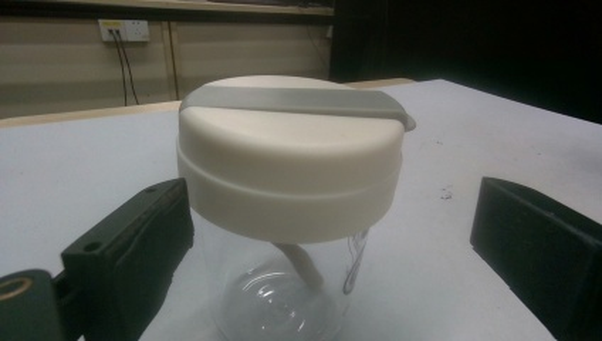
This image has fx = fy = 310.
point (51, 88) z-depth: 116.2 centimetres
point (506, 321) distance from lens: 18.1 centimetres
point (406, 297) z distance from camera: 19.0 centimetres
camera depth of point (90, 155): 29.7 centimetres
point (196, 249) depth estimate: 20.8 centimetres
closest to lens, point (206, 33) or point (22, 114): Point (22, 114)
